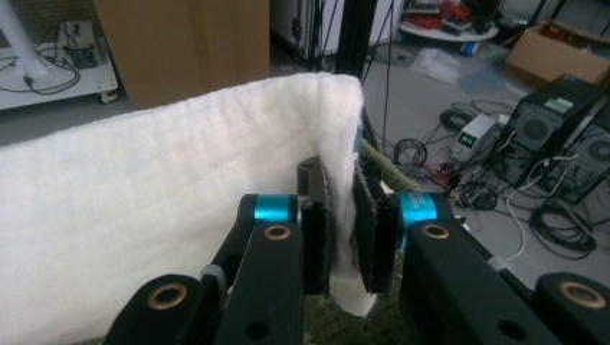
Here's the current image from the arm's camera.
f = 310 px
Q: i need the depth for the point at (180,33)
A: About 4.3 feet.
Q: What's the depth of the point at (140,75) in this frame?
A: About 4.6 feet.
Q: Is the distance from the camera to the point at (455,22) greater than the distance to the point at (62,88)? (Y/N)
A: Y.
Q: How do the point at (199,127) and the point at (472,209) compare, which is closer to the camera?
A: The point at (199,127).
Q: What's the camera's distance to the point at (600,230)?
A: About 4.0 feet.
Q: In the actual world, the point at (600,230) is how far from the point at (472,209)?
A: About 1.6 feet.
